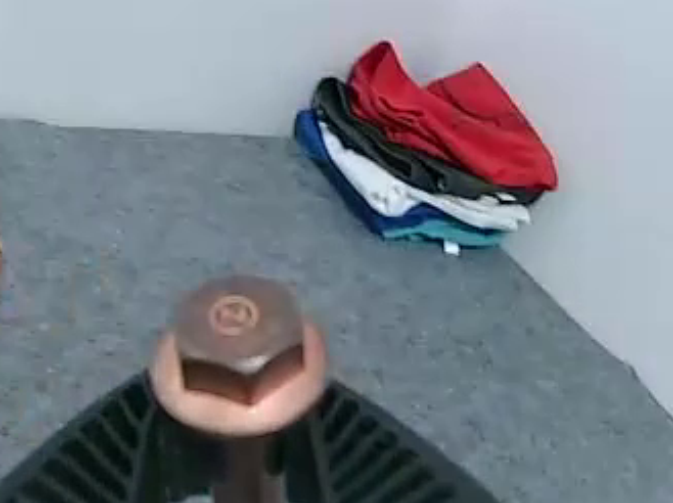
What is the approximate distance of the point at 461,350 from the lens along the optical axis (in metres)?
0.66

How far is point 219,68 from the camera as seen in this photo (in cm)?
71.4

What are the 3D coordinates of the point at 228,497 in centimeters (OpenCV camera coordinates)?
(-1.4, 3.3, 12.3)

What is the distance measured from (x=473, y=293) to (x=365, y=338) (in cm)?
15.9

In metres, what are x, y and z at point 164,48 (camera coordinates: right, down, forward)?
(-0.125, -0.148, 0.664)

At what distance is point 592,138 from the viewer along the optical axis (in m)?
0.78

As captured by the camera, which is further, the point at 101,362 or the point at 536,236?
the point at 536,236

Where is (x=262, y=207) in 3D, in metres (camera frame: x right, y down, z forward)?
(-0.055, -0.033, 0.682)

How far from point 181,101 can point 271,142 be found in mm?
101

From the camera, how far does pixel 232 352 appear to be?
11.1 centimetres

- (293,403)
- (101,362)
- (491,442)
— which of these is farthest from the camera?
(491,442)

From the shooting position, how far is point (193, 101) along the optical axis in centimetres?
71.8

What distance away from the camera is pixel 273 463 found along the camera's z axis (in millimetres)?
119

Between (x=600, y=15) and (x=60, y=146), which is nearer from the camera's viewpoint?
(x=60, y=146)

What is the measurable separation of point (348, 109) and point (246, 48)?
0.11 metres

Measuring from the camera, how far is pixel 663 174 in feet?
2.43

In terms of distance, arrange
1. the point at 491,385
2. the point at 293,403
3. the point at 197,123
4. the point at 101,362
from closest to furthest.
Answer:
1. the point at 293,403
2. the point at 101,362
3. the point at 491,385
4. the point at 197,123

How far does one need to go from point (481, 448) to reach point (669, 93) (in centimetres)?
33.7

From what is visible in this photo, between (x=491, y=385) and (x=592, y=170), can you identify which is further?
(x=592, y=170)

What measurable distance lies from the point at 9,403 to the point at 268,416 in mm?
343

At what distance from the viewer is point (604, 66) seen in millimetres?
771

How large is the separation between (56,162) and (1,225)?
92 mm

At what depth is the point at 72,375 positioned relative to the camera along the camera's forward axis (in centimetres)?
45.4
